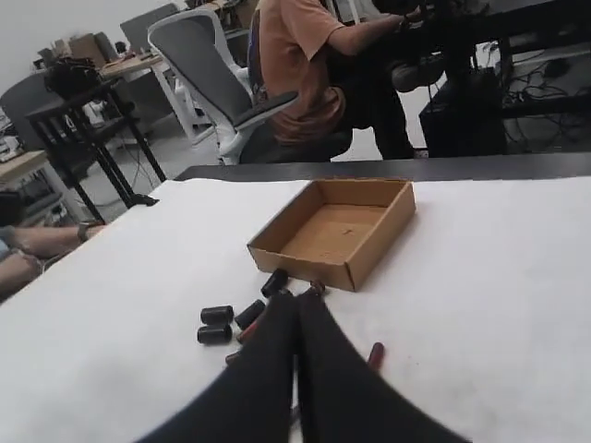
Question: How far off is the point at column 319, row 248 from whoever took this picture? Answer in meters.
Answer: Approximately 0.56 m.

Question: Is the point at column 13, row 352 more remote from the camera than the point at column 135, row 95?
Answer: No.

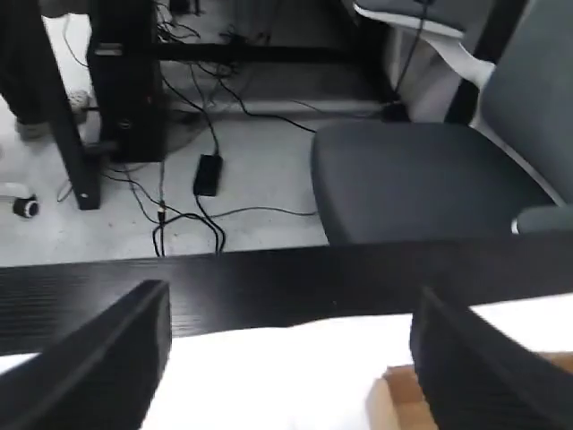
Question: How far off is the point at column 33, row 142 from whoever took this picture? Answer in meters.
Answer: Approximately 1.49 m.

Question: Is the point at column 34, row 21 more remote from the camera than the point at column 368, row 263?
Answer: Yes.

